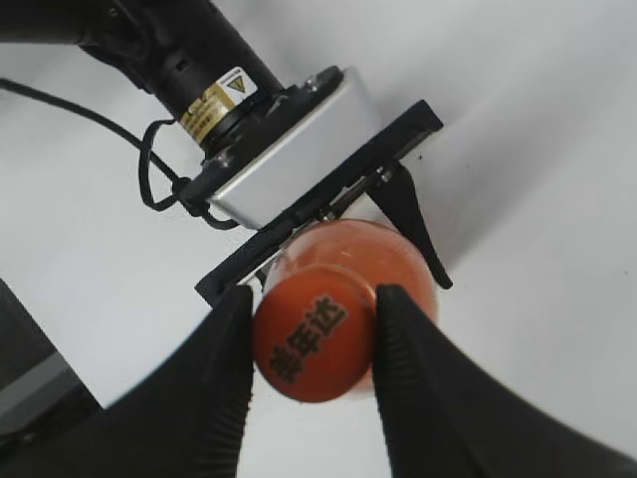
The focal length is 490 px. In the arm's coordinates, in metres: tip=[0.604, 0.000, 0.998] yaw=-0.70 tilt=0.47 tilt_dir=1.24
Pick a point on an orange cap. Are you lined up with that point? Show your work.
Orange cap: pixel (315, 321)
Spot straight below the gripper: (315, 325)
Gap right in the picture ≈ 0.001 m
Gap up in the picture ≈ 0.003 m
Picture right, in the arm's axes = (cos(yaw), sin(yaw)) = (cos(-0.70), sin(-0.70)) = (0.765, -0.644)
Picture up, in the arm's axes = (-sin(yaw), cos(yaw)) = (0.644, 0.765)
Move = gap right × picture right + gap up × picture up = 0.001 × (0.765, -0.644) + 0.003 × (0.644, 0.765) = (0.003, 0.002) m
New position = tip + move = (0.604, 0.000) + (0.003, 0.002) = (0.607, 0.002) m
Distance to move = √(0.003² + 0.002²) = 0.004 m
Lined up (within 0.02 m)? 0.004 < 0.02, so yes
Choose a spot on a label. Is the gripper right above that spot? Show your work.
Label: pixel (235, 87)
Spot straight below the gripper: (315, 325)
Gap right in the picture ≈ -0.075 m
Gap up in the picture ≈ 0.107 m
Picture right, in the arm's axes = (cos(yaw), sin(yaw)) = (cos(-0.70), sin(-0.70)) = (0.765, -0.644)
Picture up, in the arm's axes = (-sin(yaw), cos(yaw)) = (0.644, 0.765)
Move = gap right × picture right + gap up × picture up = -0.075 × (0.765, -0.644) + 0.107 × (0.644, 0.765) = (0.012, 0.130) m
New position = tip + move = (0.604, 0.000) + (0.012, 0.130) = (0.616, 0.130) m
Distance to move = √(0.012² + 0.130²) = 0.131 m
Lined up (within 0.02 m)? 0.131 ≥ 0.02, so no
